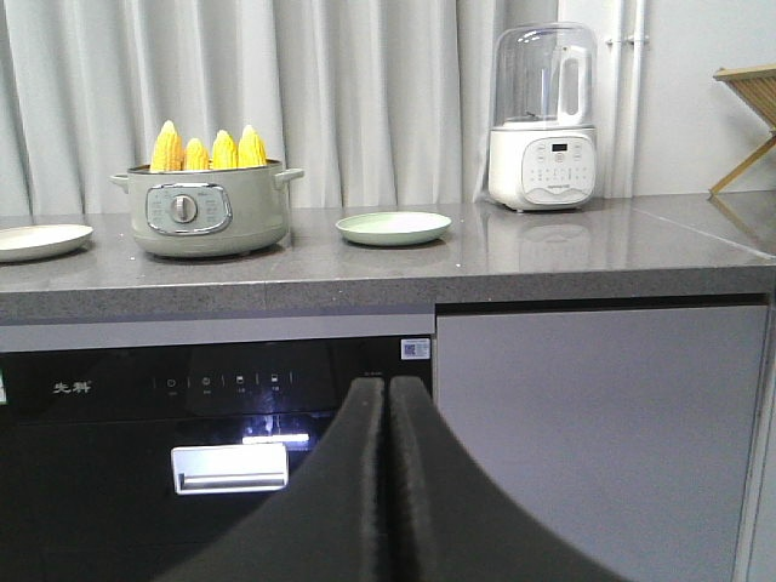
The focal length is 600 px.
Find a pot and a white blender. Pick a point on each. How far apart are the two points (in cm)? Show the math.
Pot: at (203, 212), depth: about 86.8 cm
White blender: at (542, 130), depth: about 119.9 cm
Difference in the image plane: about 60.4 cm
Depth difference = 119.9 - 86.8 = 33.1 cm
Total distance = sqrt(difference in the image plane^2 + depth difference^2) = sqrt(60.4^2 + 33.1^2) = 68.9 cm
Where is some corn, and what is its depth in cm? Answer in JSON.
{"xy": [167, 148], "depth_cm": 99.1}
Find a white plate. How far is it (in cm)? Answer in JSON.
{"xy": [66, 239], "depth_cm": 97.0}
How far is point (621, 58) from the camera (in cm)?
133.8
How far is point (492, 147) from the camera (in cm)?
129.8
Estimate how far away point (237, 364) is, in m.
0.840
